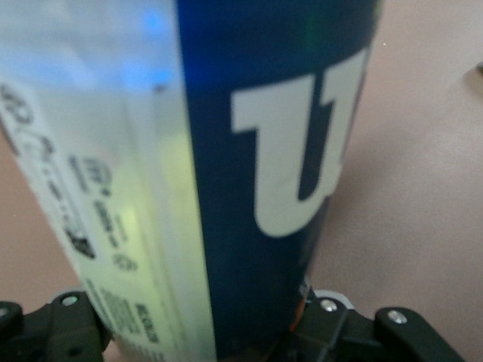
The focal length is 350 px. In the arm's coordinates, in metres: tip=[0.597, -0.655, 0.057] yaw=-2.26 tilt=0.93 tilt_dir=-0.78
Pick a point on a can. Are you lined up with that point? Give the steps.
Can: pixel (168, 74)
Spot straight below the gripper: (199, 329)
Gap right in the image ≈ -0.012 m
Gap up in the image ≈ -0.036 m, ignoring height (the point only appears above the landing spot because of the viewpoint)
Image right, in the arm's axes = (cos(yaw), sin(yaw)) = (cos(-2.26), sin(-2.26)) = (-0.636, -0.772)
Image up, in the arm's axes = (-sin(yaw), cos(yaw)) = (0.772, -0.636)
Move = gap right * image right + gap up * image up = -0.012 * (-0.636, -0.772) + (-0.036) * (0.772, -0.636) = (-0.020, 0.032) m
Target = tip + move = (0.597, -0.655) + (-0.020, 0.032) = (0.577, -0.623) m
Distance to move = sqrt((-0.020)^2 + 0.032^2) = 0.038 m
Lined up (within 0.02 m)? 0.038 >= 0.02, so no
